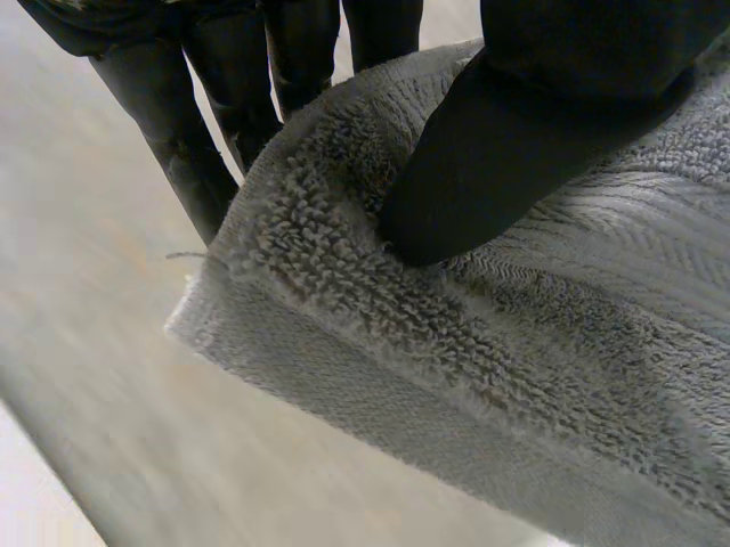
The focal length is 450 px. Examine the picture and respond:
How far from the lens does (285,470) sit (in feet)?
1.732

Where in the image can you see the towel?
[456, 343]

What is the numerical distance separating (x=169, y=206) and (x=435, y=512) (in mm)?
489

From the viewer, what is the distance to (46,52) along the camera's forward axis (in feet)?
1.849

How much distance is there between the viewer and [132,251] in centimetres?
54.4

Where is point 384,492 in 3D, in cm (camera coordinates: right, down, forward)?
(2.2, 25.5, 52.7)

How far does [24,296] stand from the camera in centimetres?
53.9

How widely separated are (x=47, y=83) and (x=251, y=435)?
0.510 meters

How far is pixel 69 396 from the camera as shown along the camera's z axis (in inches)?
20.90

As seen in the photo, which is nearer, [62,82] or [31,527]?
[31,527]

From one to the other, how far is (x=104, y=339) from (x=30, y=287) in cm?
11.2

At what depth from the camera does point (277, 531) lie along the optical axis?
1.715 feet

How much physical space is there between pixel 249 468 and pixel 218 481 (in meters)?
0.039

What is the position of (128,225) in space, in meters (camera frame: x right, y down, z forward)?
(-0.292, -0.064, 0.547)

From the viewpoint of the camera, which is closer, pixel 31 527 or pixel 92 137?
pixel 31 527

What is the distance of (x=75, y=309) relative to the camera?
538 mm

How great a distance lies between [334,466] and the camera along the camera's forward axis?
1.735 feet
